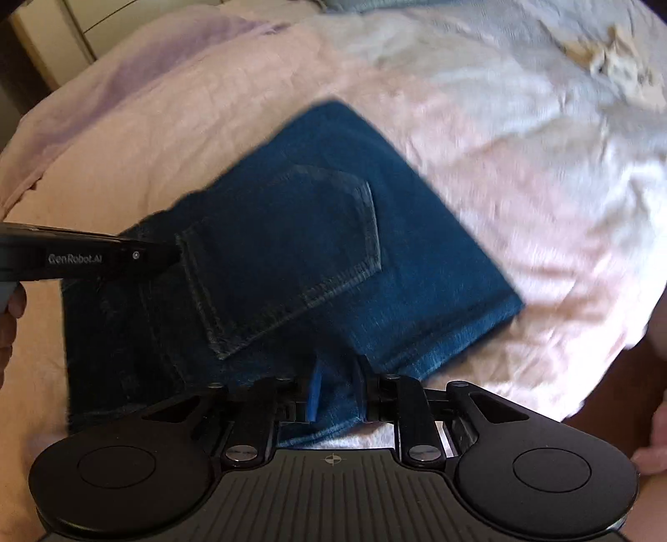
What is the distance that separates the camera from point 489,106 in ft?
0.88

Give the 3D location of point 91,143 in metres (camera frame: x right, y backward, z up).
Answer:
(-0.416, -0.379, 0.259)

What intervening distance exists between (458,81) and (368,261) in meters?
0.30

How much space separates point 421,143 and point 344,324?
190mm

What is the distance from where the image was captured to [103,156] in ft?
1.16

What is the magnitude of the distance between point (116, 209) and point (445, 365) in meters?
0.37

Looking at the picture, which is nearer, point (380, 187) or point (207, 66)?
point (380, 187)

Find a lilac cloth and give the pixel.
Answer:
[175,54]

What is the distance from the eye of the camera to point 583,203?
19.8 centimetres

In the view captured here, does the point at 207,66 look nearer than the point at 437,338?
No

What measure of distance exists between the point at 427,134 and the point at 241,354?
0.25 metres

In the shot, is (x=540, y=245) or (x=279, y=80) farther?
(x=279, y=80)

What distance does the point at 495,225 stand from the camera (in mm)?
205

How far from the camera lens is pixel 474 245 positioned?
19.5cm

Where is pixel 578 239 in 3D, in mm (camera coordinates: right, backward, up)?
(204, -186, 41)

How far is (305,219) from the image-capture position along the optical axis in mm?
195

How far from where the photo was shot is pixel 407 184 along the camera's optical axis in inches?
8.29

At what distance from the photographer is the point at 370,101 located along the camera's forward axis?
0.29 meters
